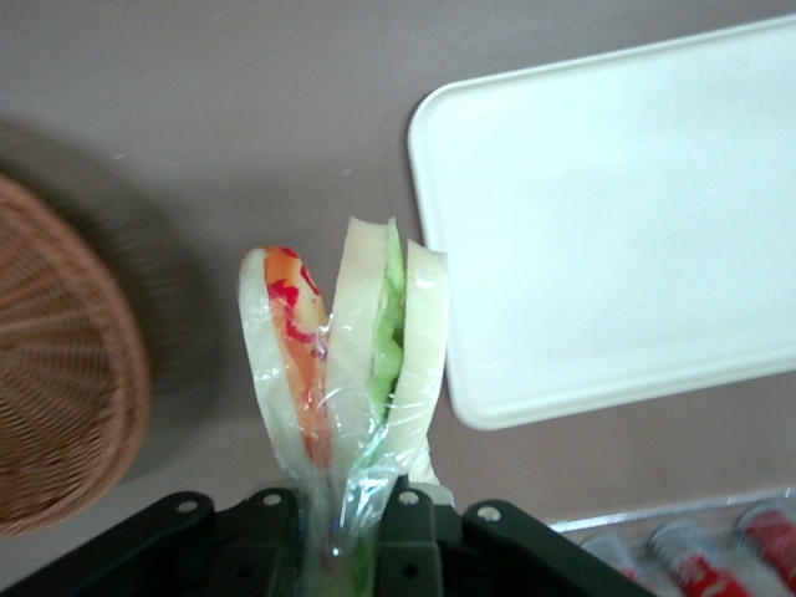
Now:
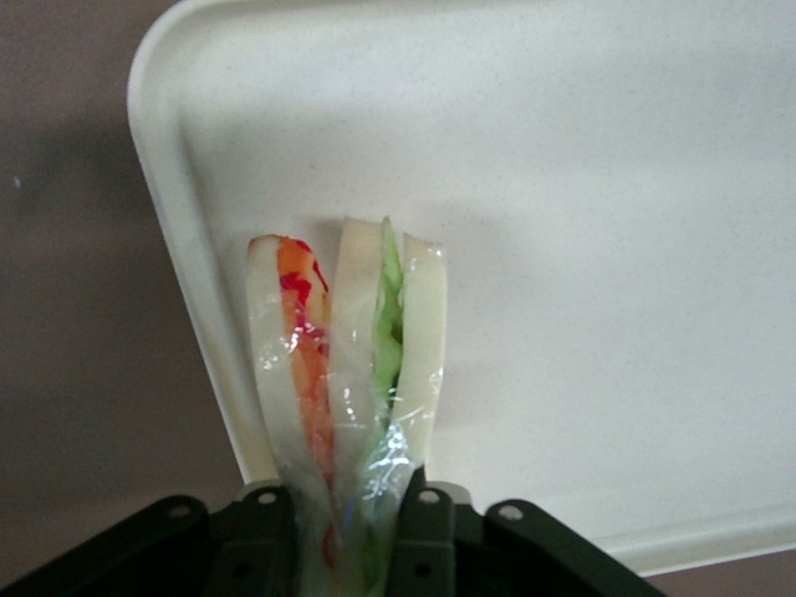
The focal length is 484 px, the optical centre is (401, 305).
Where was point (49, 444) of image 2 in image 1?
hidden
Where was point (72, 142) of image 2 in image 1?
[371, 151]
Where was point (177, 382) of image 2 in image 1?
hidden
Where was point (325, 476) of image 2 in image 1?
moved
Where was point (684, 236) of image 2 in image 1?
[672, 181]
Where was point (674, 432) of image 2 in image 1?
[678, 300]
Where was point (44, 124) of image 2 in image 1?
[360, 144]
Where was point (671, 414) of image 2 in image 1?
[675, 289]
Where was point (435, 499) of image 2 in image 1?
on the gripper
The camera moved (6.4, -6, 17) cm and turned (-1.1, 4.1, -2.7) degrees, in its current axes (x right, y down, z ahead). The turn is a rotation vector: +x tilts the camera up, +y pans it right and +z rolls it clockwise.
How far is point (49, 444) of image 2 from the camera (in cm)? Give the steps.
Match in image 1: hidden, so can't triangulate
Estimated depth: about 19.0 cm
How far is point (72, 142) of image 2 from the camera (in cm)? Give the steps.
Match in image 1: (371, 151)
Lens distortion: small
With the camera's turn undone = (371, 151) rotated by (1.1, -4.1, 2.7) degrees = (343, 138)
Parallax in x = 343 - 72 = 271 px
Pixels from centre = 343 - 401 = -58 px
Depth = (focal length * move right - pixels from centre * move ahead) / parallax = (484 * 6.4 - (-58) * 17) / 271 = (3097.6 - (-986)) / 271 = 4083.6 / 271 = 15.1 cm
